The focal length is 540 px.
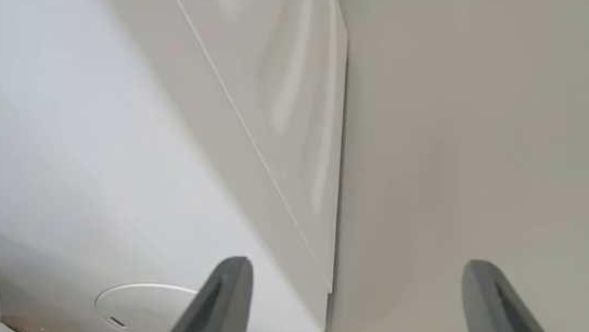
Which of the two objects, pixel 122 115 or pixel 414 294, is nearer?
pixel 122 115

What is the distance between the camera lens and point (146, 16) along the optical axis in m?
0.209

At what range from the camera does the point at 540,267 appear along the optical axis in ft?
1.193

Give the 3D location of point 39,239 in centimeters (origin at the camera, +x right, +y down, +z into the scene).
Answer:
(-13.9, 4.0, 30.6)

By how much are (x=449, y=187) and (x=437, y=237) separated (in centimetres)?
4.8

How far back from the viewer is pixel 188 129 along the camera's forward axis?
22.9cm

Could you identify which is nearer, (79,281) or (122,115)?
(122,115)

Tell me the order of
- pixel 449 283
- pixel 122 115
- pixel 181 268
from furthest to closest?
1. pixel 449 283
2. pixel 181 268
3. pixel 122 115

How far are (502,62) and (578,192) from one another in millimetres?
163

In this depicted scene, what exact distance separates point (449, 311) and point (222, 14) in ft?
0.821

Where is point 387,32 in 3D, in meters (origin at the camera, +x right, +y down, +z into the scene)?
(0.104, -0.148, 0.585)

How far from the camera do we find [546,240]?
37.4cm

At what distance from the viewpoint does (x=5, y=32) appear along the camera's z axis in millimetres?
198

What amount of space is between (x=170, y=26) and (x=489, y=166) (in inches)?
11.89

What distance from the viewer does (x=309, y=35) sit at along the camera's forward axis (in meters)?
0.434

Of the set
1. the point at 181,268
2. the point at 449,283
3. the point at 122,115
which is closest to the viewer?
the point at 122,115

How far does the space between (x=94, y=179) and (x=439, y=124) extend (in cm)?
31.7

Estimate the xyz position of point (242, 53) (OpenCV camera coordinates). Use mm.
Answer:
(-27, -60, 291)

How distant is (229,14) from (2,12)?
0.375 ft

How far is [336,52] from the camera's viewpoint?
0.516 metres

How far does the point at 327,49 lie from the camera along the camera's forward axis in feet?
1.575

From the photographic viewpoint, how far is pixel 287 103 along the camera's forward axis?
1.167 ft
